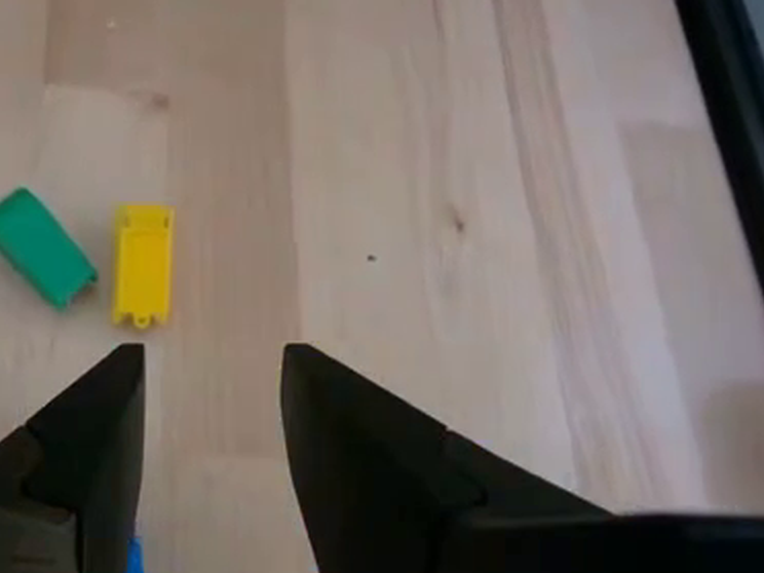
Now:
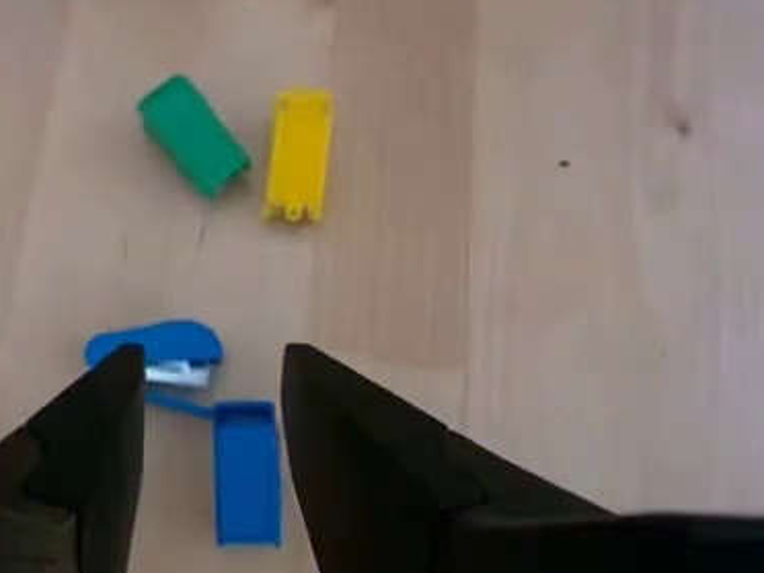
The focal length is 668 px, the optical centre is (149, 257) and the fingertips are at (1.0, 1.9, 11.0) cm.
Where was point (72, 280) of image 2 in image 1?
out of view
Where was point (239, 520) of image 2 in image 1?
out of view
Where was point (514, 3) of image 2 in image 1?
[321, 112]
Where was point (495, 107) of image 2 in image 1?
[312, 209]
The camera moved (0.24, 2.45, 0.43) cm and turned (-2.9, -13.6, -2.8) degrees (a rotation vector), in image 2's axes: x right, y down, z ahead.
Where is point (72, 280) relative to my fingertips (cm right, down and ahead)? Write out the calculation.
In image 1: out of view, so can't triangulate
Depth by eye ~ 21.3 cm
Right of the camera = (x - centre x) * depth / focal length = (72 - 149) * 21.3 / 668 = -2.5 cm
Down from the camera = (y - centre y) * depth / focal length = (280 - 257) * 21.3 / 668 = 0.7 cm
From the fingertips = (right, down, depth) - fingertips = (-2.5, 0.7, 21.3) - (1.0, 1.9, 11.0) = (-3.5, -1.2, 10.3) cm
Would the fingertips close on that exact spot? no
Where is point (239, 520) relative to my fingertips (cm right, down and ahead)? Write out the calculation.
In image 1: out of view, so can't triangulate
Depth by eye ~ 17.3 cm
Right of the camera = (x - centre x) * depth / focal length = (239 - 149) * 17.3 / 668 = 2.3 cm
Down from the camera = (y - centre y) * depth / focal length = (520 - 257) * 17.3 / 668 = 6.8 cm
From the fingertips = (right, down, depth) - fingertips = (2.3, 6.8, 17.3) - (1.0, 1.9, 11.0) = (1.3, 4.9, 6.3) cm
Would the fingertips close on that exact spot? no
